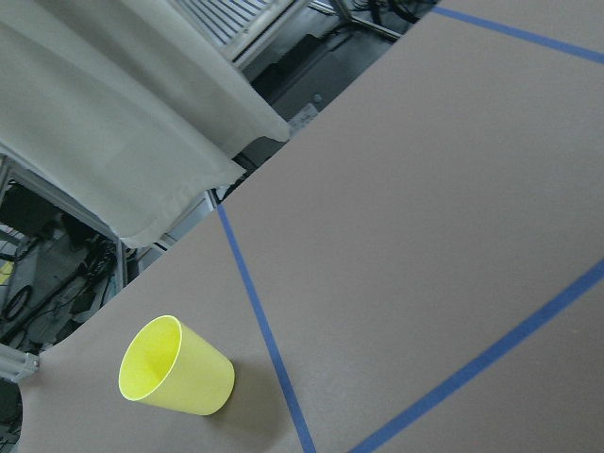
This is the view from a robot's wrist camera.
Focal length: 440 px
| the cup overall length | 0.108m |
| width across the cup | 0.074m |
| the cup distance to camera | 0.376m |
